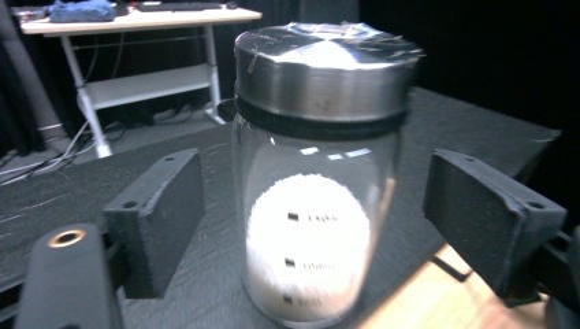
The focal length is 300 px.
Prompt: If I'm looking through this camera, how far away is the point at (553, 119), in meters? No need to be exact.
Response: 0.6

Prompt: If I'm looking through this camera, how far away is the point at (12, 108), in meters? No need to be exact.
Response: 1.6

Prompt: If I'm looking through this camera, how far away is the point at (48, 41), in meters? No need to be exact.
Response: 1.6

